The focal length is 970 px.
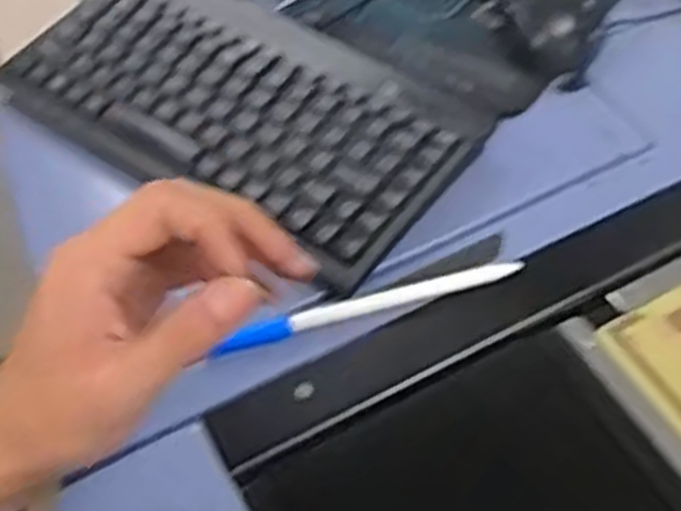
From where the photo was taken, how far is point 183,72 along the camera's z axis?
1.973 feet

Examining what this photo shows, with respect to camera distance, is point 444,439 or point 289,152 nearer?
point 444,439

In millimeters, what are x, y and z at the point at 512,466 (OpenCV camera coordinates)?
(78, 97, 446)

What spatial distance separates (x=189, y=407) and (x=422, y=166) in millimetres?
182

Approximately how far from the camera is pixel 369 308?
504 millimetres

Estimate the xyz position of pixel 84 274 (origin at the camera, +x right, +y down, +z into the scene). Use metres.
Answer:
(-0.091, 0.007, 0.348)

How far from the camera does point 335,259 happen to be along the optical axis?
513 millimetres

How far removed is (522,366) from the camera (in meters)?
0.48

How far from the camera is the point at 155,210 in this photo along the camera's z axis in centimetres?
34.7

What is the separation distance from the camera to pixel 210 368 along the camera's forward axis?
0.49 m

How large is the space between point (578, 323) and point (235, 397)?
179 millimetres

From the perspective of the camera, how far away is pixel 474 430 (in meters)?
0.46

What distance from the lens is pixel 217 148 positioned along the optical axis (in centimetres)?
56.2

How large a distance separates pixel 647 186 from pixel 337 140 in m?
0.18

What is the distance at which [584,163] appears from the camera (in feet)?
1.86

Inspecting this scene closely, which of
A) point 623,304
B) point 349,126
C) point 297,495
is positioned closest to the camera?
point 297,495

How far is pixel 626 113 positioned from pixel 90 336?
37.6 cm

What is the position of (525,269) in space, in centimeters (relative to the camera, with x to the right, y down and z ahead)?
(9.9, 0.7, 52.1)

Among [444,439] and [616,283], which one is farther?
[616,283]

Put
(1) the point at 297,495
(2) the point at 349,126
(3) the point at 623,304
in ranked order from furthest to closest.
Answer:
1. (2) the point at 349,126
2. (3) the point at 623,304
3. (1) the point at 297,495

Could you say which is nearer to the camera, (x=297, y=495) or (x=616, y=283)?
(x=297, y=495)

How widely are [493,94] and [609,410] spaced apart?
232mm

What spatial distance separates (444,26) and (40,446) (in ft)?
1.36
